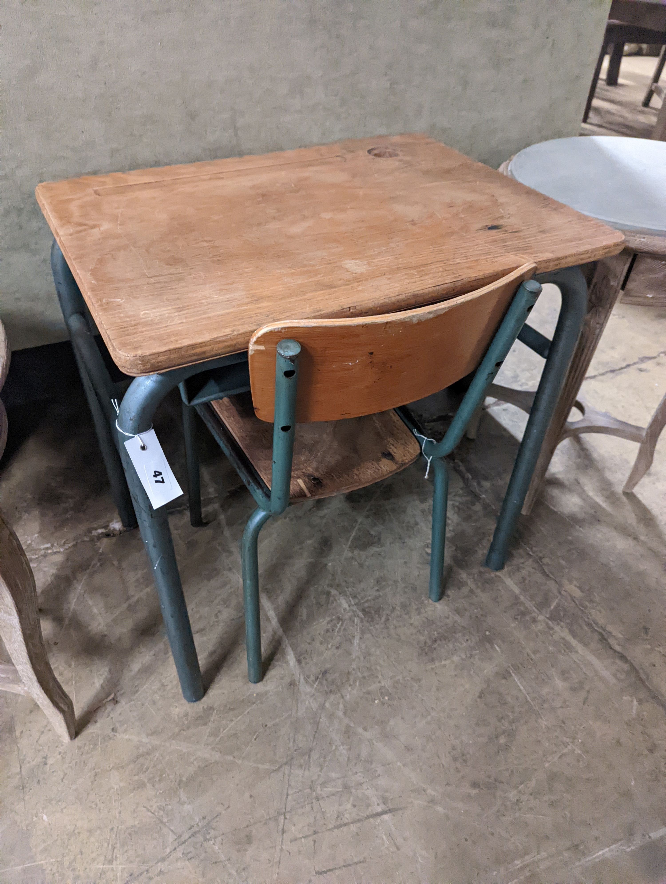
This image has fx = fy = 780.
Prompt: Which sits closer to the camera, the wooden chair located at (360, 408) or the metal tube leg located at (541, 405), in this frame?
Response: The wooden chair.

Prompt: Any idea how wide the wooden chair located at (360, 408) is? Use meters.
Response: 0.379 m.

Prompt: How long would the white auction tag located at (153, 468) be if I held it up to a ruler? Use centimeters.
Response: 8.5 cm.

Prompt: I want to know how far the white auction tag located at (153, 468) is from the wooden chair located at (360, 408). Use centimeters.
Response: 25.6 cm.

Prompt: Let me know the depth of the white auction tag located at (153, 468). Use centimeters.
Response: 90.0 cm.

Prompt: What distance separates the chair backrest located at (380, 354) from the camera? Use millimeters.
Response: 869 mm.

